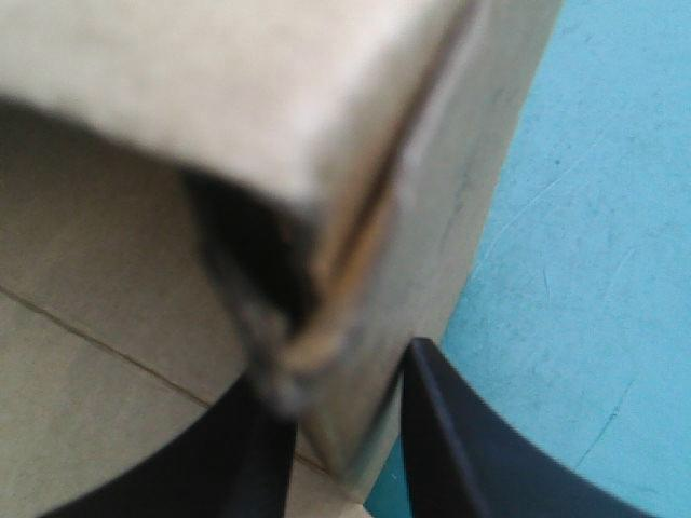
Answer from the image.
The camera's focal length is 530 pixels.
Q1. how far away is the spot at pixel (663, 427) from the camera in this shot
A: 0.129 meters B: 0.196 meters
A1. B: 0.196 meters

Q2. For this image, determine the depth of the spot at pixel (681, 261).
A: 0.318 meters B: 0.463 meters C: 0.218 meters D: 0.149 meters
A2. C: 0.218 meters

Q3. Tell me how far into the scene the spot at pixel (587, 124) sits, measured from the camera.
A: 0.245 meters B: 0.534 meters C: 0.112 meters
A3. A: 0.245 meters

